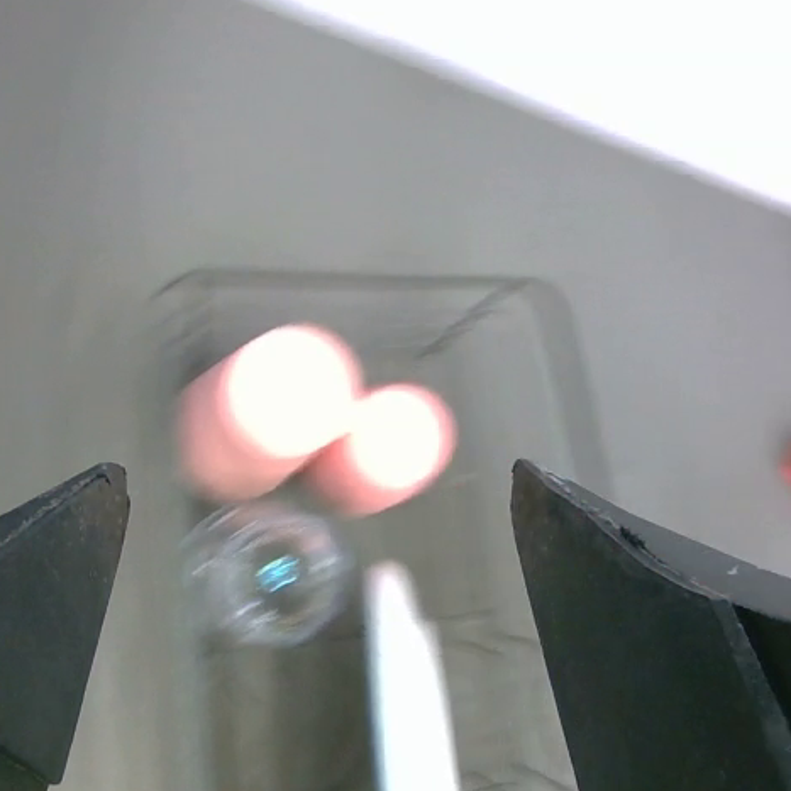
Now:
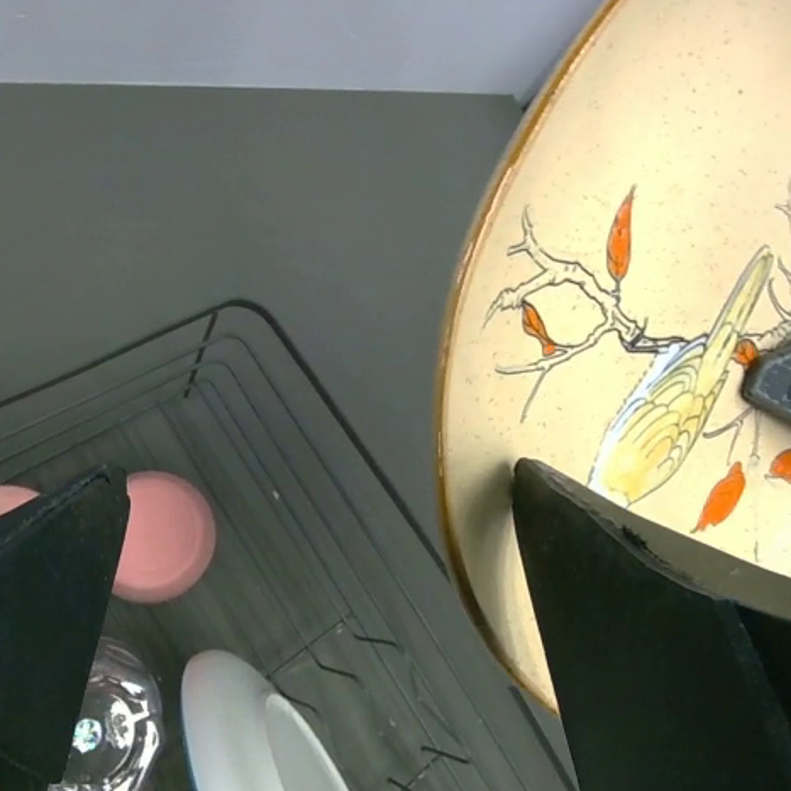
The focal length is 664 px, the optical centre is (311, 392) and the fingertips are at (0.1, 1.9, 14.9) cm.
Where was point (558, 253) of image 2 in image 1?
out of view
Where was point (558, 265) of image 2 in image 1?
out of view
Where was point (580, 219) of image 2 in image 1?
out of view
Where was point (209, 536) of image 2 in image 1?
[443, 460]
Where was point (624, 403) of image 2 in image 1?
out of view
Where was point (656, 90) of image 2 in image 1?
out of view
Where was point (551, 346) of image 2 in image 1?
out of view
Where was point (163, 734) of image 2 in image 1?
[342, 603]
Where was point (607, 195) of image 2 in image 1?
out of view
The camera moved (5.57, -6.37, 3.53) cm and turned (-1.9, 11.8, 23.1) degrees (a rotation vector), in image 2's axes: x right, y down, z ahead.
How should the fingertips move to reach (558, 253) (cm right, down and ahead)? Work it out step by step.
In image 1: out of view, so can't triangulate
Estimated depth ~ 13.8 cm
Right of the camera = (x - centre x) * depth / focal length = (558 - 311) * 13.8 / 664 = 5.1 cm
Down from the camera = (y - centre y) * depth / focal length = (253 - 392) * 13.8 / 664 = -2.9 cm
Offset = (right, down, depth) - fingertips = (5.1, -2.9, 13.8) - (0.1, 1.9, 14.9) = (5.0, -4.8, -1.1) cm
Is that point where the fingertips would close? no
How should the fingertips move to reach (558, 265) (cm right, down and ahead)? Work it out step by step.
In image 1: out of view, so can't triangulate
Estimated depth ~ 13.9 cm
Right of the camera = (x - centre x) * depth / focal length = (558 - 311) * 13.9 / 664 = 5.2 cm
Down from the camera = (y - centre y) * depth / focal length = (265 - 392) * 13.9 / 664 = -2.7 cm
Offset = (right, down, depth) - fingertips = (5.2, -2.7, 13.9) - (0.1, 1.9, 14.9) = (5.1, -4.6, -1.0) cm
Is that point where the fingertips would close? no
